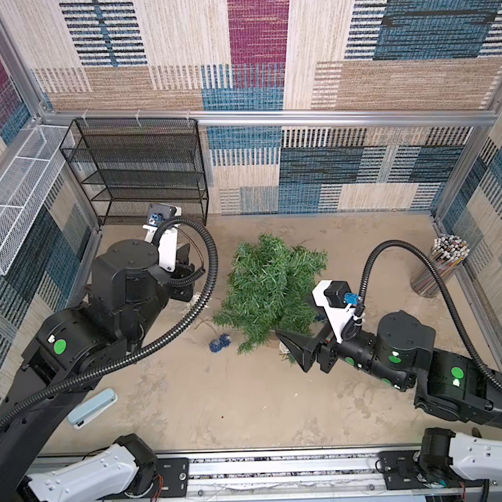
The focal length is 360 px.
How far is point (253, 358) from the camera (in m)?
0.90
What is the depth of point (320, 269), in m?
0.77
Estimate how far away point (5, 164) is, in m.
0.80
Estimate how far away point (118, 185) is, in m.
1.16
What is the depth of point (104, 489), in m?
0.58
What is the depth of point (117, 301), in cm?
39.1
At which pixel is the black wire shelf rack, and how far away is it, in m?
(131, 171), 1.131 m
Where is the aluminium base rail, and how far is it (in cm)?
(215, 488), 73.9 cm
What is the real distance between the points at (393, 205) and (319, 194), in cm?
27.1
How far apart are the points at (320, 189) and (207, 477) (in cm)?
87.8
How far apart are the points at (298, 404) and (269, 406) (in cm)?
6.9
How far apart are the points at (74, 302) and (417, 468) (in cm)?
74.6
